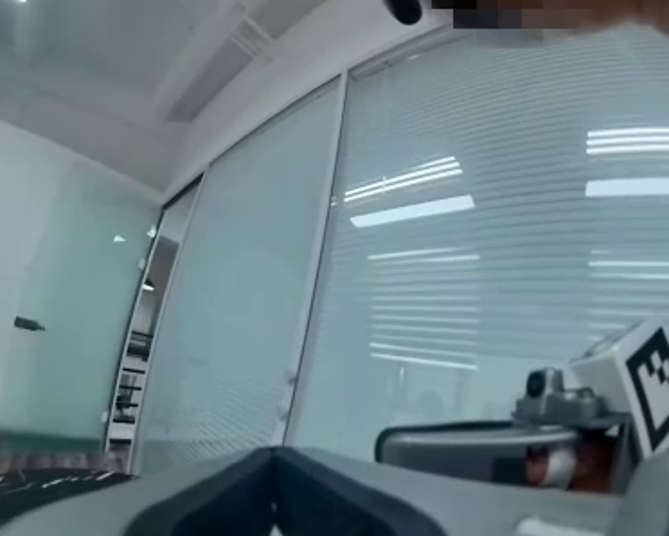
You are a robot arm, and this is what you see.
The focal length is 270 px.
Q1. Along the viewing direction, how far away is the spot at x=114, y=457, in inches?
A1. 52.0 inches.

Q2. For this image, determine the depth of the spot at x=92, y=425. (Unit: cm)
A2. 131.7 centimetres.

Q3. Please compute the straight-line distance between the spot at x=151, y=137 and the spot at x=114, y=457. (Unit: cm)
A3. 294.2 centimetres.

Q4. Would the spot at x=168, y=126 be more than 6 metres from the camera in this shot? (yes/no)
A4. No.

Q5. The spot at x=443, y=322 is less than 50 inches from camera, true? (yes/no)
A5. Yes.

